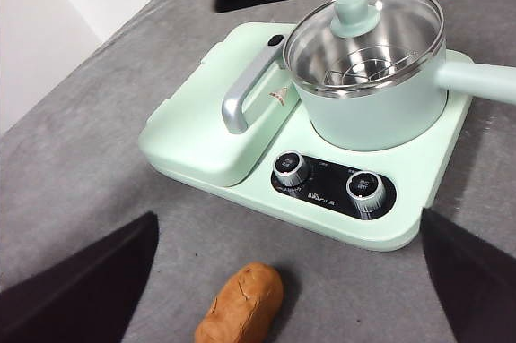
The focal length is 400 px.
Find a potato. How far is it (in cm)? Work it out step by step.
Pixel: (240, 304)
Endpoints: (217, 294), (270, 327)
Span in the image = √((270 − 217)² + (327 − 294)²) = 62 px
Physical span ≈ 5.8 cm
Depth = focal length × physical span / span in the image = 400 × 5.8 / 62 = 37.4 cm
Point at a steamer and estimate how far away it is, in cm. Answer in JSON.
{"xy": [376, 106], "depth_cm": 36.4}
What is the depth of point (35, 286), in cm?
8.1
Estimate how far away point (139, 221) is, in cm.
11.3
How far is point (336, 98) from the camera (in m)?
0.369
